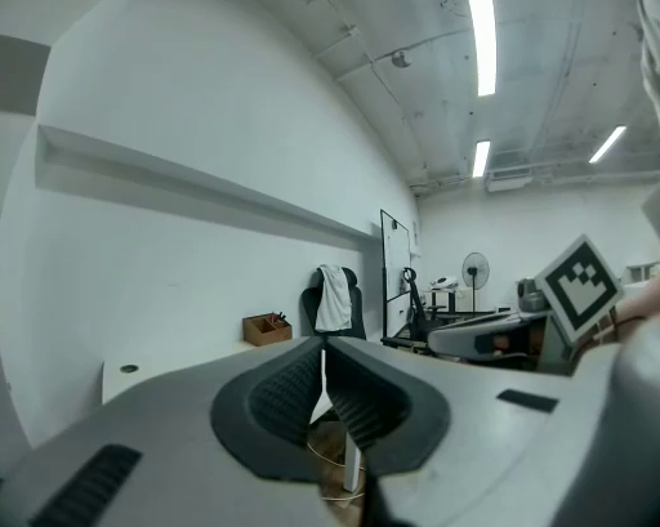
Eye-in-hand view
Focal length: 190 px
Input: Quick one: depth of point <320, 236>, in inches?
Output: 60.6 in
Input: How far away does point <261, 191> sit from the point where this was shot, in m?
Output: 0.864 m
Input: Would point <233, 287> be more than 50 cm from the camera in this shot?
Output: Yes
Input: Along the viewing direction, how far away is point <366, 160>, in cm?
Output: 210.0 cm
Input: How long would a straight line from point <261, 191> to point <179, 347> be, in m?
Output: 0.802 m
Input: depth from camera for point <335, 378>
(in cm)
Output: 10.2 cm
